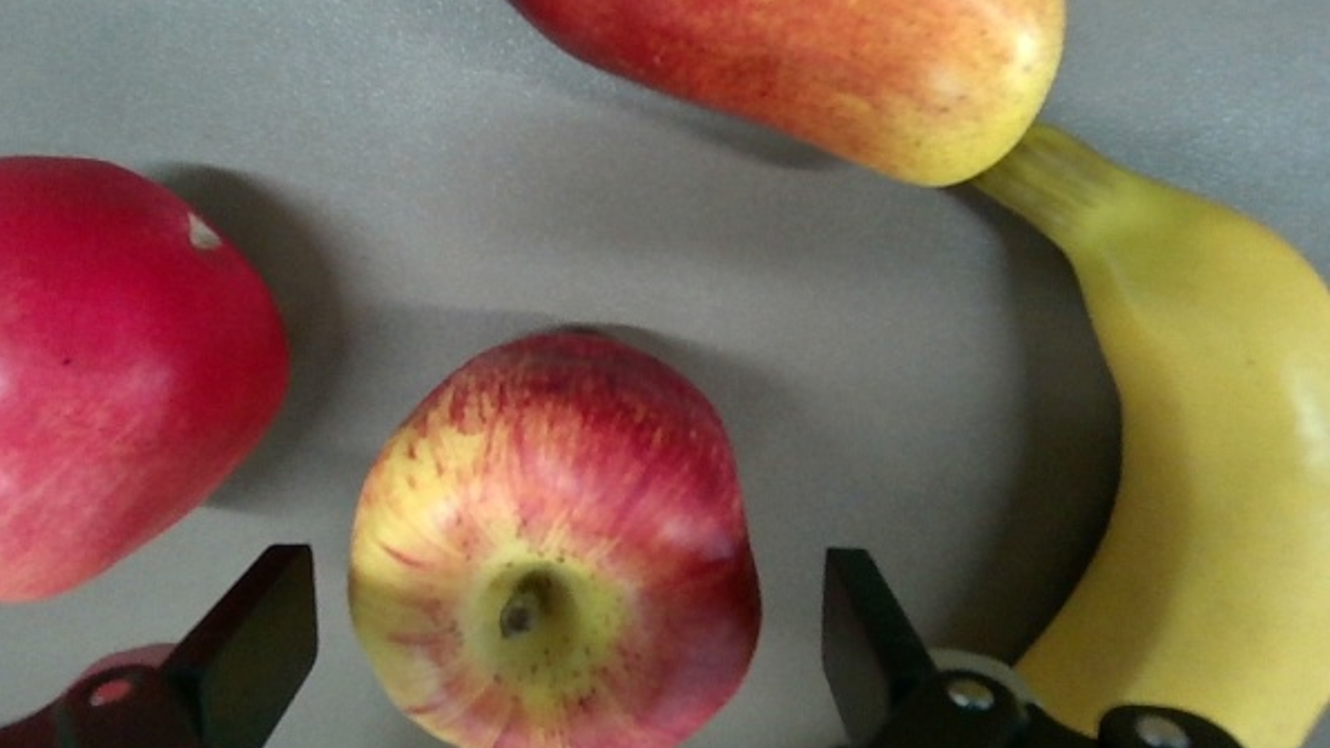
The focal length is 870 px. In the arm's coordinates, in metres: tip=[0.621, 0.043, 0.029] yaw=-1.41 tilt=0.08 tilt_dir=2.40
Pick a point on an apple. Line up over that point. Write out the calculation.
Apple: at (554, 583)
Going straight down, the gripper lands at: (568, 595)
Gap right in the image ≈ 0.000 m
Gap up in the image ≈ 0.015 m
Image right, in the arm's axes = (cos(yaw), sin(yaw)) = (cos(-1.41), sin(-1.41)) = (0.160, -0.987)
Image up, in the arm's axes = (-sin(yaw), cos(yaw)) = (0.987, 0.160)
Move = gap right · image right + gap up · image up = 0.000 · (0.160, -0.987) + 0.015 · (0.987, 0.160) = (0.015, 0.002) m
Target = tip + move = (0.621, 0.043) + (0.015, 0.002) = (0.636, 0.045) m
Length of the move = √(0.015² + 0.002²) = 0.015 m
Already lined up (within 0.02 m)? 0.015 < 0.02, so yes
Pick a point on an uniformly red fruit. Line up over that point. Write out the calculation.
Uniformly red fruit: at (70, 371)
Going straight down, the gripper lands at: (568, 595)
Gap right in the image ≈ -0.073 m
Gap up in the image ≈ 0.051 m
Image right, in the arm's axes = (cos(yaw), sin(yaw)) = (cos(-1.41), sin(-1.41)) = (0.160, -0.987)
Image up, in the arm's axes = (-sin(yaw), cos(yaw)) = (0.987, 0.160)
Move = gap right · image right + gap up · image up = -0.073 · (0.160, -0.987) + 0.051 · (0.987, 0.160) = (0.039, 0.080) m
Target = tip + move = (0.621, 0.043) + (0.039, 0.080) = (0.660, 0.123) m
Length of the move = √(0.039² + 0.080²) = 0.089 m
Already lined up (within 0.02 m)? 0.089 ≥ 0.02, so no
